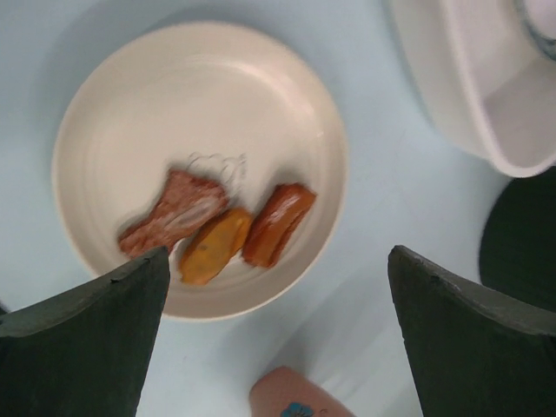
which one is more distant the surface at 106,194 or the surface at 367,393 The surface at 367,393.
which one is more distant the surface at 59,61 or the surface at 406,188 The surface at 406,188.
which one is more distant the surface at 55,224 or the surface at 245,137 The surface at 245,137.
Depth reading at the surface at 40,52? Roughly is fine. Approximately 22 centimeters.
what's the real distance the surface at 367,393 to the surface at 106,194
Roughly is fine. Approximately 34 centimeters.
